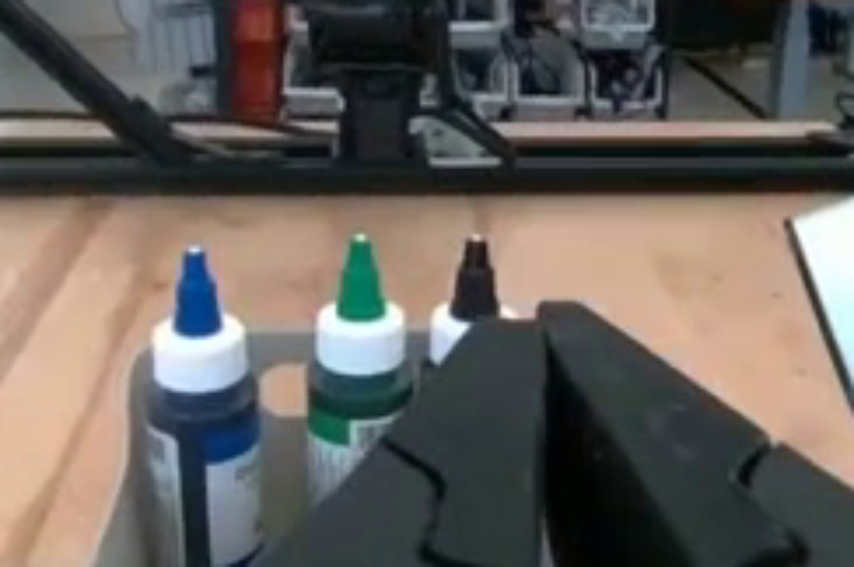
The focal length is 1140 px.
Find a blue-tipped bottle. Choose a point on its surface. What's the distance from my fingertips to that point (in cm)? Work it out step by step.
Where the fingertips would meet: pixel (535, 342), depth ≈ 10.9 cm
Blue-tipped bottle: pixel (204, 425), depth ≈ 31.2 cm
Forward = object depth - fingertip depth = 31.2 - 10.9 = 20.3 cm
Right of the fingertips ≈ -7.1 cm
Down from the fingertips ≈ 5.7 cm
Straight-line distance = √(forward² + right² + down²) = √(20.3² + (-7.1)² + 5.7²) = 22.2 cm
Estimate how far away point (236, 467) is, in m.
0.319
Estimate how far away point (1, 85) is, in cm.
342.2
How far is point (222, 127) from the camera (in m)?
0.856
